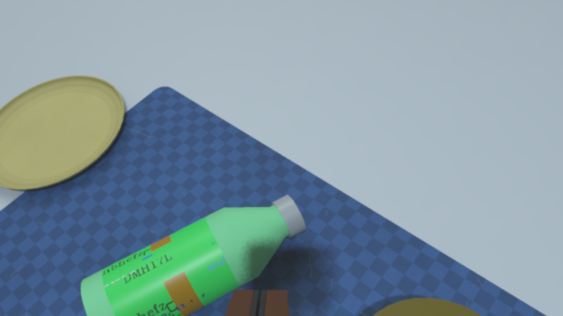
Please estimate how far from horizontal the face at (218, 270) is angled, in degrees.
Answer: Around 50°
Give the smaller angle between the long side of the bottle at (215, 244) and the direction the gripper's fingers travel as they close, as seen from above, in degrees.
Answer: Around 29°
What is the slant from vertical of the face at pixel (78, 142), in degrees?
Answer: Around 90°
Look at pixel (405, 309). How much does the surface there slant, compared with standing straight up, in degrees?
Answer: Around 90°
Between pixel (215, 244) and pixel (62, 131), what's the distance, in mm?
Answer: Around 255 millimeters
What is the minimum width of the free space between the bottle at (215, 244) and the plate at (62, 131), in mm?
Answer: Around 126 millimeters
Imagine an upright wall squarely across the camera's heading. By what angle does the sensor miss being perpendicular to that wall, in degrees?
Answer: Around 37°
